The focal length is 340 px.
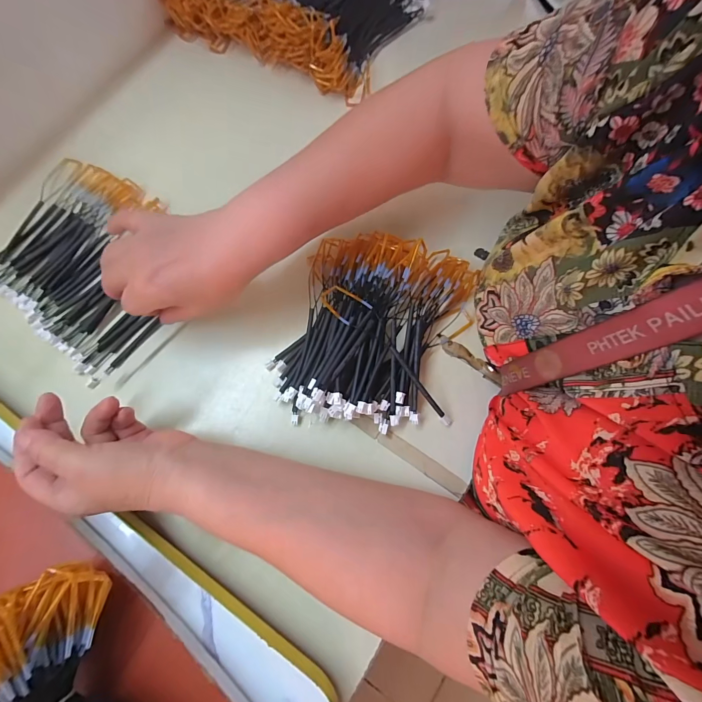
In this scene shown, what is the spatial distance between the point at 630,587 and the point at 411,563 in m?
0.118

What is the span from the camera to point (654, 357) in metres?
0.176

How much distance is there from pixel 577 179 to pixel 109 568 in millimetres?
412

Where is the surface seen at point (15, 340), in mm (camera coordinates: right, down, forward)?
(-348, -11, 353)

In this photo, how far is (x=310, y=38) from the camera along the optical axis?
1.259 feet

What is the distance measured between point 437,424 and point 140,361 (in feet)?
0.962

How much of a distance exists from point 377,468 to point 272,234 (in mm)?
217

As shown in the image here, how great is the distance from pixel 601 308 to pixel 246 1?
0.507 m

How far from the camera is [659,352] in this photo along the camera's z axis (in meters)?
0.174

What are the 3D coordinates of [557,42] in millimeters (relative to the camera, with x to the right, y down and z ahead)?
(113, -169, 187)

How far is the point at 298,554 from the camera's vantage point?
0.748 feet

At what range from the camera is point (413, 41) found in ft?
1.451

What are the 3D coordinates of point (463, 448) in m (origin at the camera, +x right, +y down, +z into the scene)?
(0.101, 0.088, 0.307)

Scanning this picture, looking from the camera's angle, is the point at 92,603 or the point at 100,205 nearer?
the point at 92,603

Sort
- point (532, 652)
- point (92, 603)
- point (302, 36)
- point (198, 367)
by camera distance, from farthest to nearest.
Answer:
point (302, 36), point (198, 367), point (92, 603), point (532, 652)

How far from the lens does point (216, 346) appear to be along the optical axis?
34.2 centimetres

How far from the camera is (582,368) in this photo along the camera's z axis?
21.0cm

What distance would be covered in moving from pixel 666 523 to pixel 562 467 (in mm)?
54

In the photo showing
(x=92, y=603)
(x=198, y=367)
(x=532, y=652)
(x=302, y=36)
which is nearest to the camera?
(x=532, y=652)

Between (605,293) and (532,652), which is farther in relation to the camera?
(605,293)

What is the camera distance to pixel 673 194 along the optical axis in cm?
16.5

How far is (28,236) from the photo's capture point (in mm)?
367
